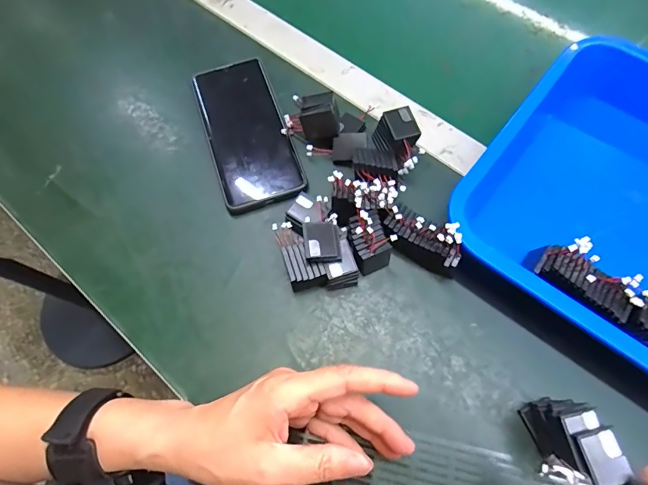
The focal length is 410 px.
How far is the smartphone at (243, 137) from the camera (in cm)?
40.2
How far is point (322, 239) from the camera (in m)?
0.324
